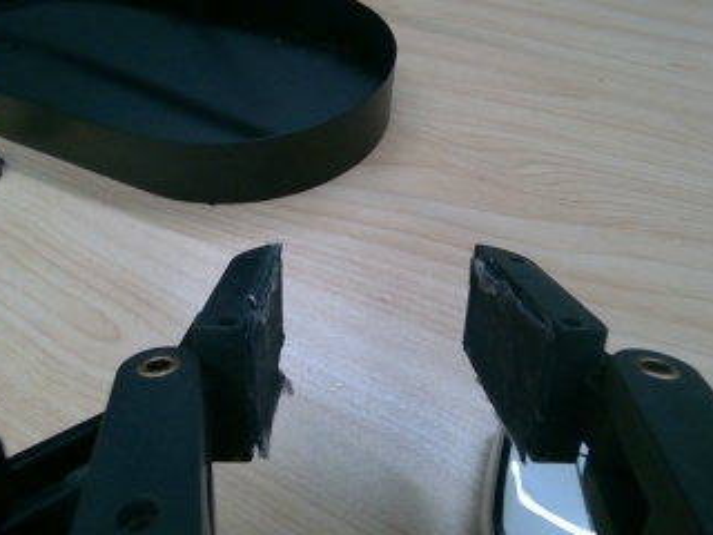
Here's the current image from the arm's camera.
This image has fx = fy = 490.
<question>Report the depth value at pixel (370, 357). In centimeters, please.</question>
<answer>15.6 centimeters</answer>
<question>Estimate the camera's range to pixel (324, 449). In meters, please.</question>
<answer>0.136 meters</answer>
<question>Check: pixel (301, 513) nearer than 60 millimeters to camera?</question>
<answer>no</answer>
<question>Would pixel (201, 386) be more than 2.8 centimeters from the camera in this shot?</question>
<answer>yes</answer>
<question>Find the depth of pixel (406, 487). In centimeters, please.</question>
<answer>13.0 centimeters</answer>
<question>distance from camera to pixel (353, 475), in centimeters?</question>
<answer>13.2 centimeters</answer>
